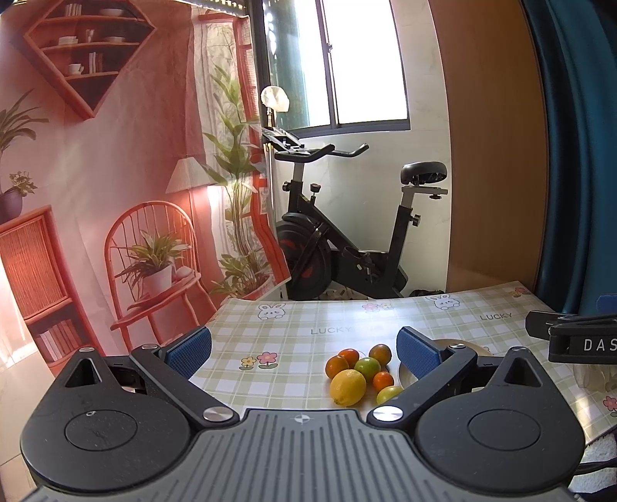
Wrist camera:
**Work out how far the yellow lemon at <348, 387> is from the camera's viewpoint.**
40.7 centimetres

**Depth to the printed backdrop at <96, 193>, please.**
70.0 centimetres

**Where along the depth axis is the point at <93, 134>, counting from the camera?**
65.1 centimetres

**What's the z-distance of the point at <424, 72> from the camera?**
112.5 centimetres

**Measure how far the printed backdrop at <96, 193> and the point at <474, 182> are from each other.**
112.8 centimetres

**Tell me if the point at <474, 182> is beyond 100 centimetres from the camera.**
nope

